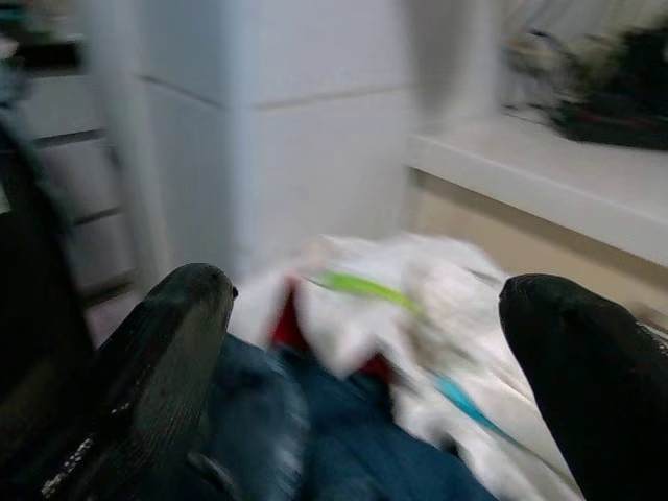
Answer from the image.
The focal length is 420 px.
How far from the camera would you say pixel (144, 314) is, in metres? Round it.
That's 0.07m.
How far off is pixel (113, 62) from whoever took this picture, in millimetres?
About 299mm from the camera.
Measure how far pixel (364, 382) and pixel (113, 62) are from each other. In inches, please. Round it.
Around 11in, point to point.
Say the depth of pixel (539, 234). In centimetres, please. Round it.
It's about 36cm away.
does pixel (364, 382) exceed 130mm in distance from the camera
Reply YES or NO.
YES
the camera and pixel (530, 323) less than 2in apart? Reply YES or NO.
NO
